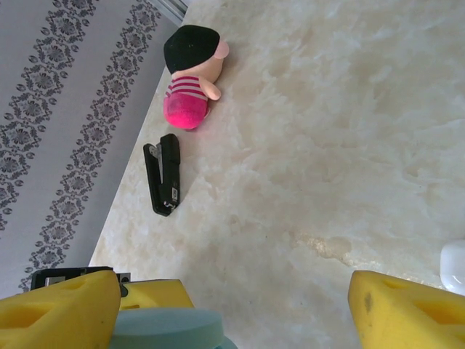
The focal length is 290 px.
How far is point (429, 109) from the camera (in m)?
0.284
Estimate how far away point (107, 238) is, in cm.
63.0
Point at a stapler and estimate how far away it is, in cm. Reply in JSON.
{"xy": [162, 156], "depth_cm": 52.7}
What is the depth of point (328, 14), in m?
0.403
